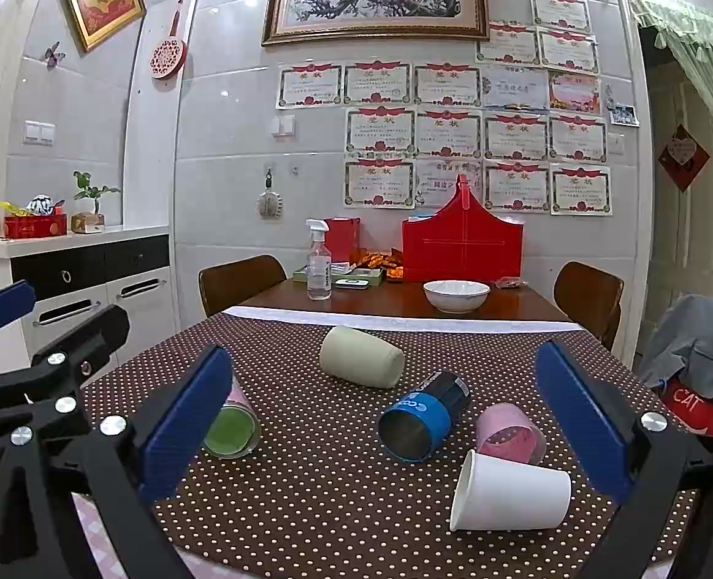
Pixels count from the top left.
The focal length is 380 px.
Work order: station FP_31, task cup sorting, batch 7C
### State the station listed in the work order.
FP_31

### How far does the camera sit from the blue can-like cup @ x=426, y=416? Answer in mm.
367 mm

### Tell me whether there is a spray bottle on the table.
Yes, there is.

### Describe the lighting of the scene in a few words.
Bright and fairly even indoor light

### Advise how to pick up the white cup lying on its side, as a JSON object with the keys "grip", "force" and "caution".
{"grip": "close the jaws across the sides of the cup", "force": "light", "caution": "it may roll or crush if squeezed hard"}

